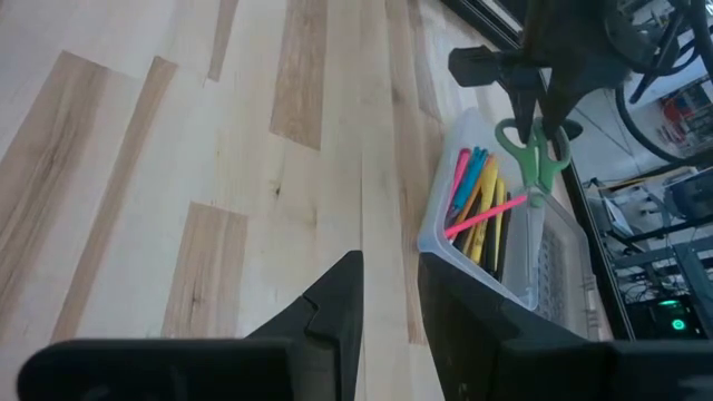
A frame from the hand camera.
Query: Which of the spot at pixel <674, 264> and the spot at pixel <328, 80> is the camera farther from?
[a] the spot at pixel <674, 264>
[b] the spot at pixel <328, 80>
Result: [a] the spot at pixel <674, 264>
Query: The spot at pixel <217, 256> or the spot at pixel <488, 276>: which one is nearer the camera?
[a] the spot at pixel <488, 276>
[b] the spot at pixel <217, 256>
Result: [b] the spot at pixel <217, 256>
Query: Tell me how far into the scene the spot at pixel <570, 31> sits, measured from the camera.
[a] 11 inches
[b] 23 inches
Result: [a] 11 inches
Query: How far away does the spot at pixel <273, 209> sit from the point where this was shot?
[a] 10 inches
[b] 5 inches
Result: [a] 10 inches
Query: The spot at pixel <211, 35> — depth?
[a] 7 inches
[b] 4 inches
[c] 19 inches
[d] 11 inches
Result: [d] 11 inches
